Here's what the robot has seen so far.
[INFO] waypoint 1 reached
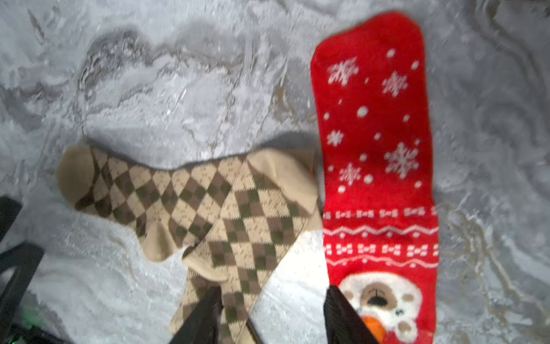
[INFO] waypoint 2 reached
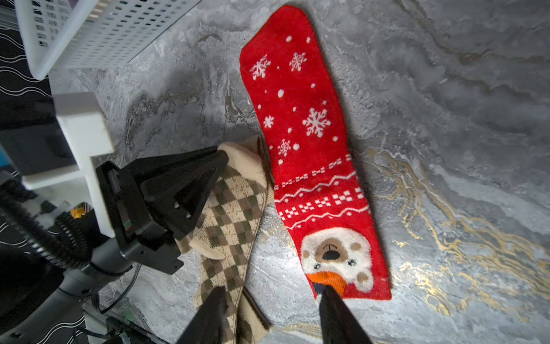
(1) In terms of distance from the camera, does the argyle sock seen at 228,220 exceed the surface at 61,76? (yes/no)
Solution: No
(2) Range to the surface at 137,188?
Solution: 18.0 centimeters
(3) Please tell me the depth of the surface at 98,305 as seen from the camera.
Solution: 56.4 centimeters
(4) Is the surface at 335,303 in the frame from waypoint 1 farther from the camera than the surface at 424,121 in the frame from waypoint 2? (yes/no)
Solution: No
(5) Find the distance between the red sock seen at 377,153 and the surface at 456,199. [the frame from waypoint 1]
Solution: 6.6 centimeters
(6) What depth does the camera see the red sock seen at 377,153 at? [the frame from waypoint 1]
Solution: 17.2 centimeters
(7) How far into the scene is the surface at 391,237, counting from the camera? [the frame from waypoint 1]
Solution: 16.8 centimeters
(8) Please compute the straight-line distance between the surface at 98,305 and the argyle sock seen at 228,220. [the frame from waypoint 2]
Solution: 58.0 centimeters
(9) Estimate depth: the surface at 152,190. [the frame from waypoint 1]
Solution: 24.3 centimeters
